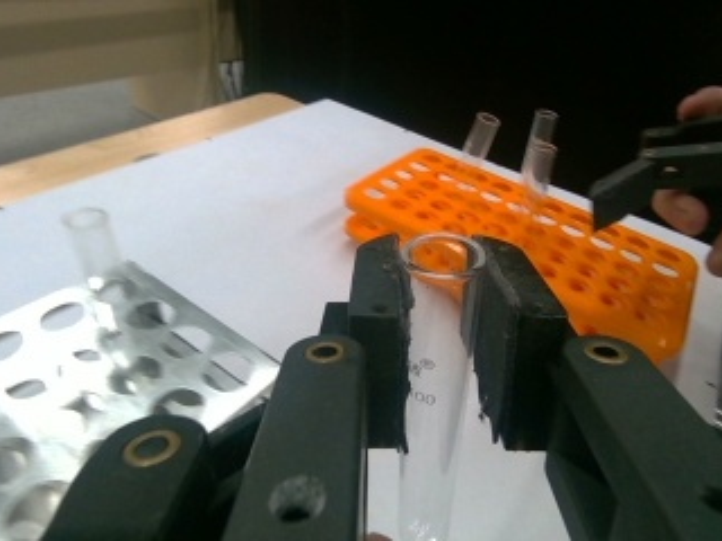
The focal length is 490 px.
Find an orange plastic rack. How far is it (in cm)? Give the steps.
Position in the image: (619, 276)
Endpoints: (361, 180), (686, 314)
Span in the image = √((686 - 361)² + (314 - 180)²) = 352 px
True span ≈ 24.1 cm
Depth = focal length × true span / span in the image = 490 × 24.1 / 352 = 33.5 cm
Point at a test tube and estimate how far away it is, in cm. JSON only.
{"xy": [443, 258], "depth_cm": 9.6}
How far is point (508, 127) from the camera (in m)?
1.146
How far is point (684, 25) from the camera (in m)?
0.860
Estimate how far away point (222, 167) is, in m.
0.465
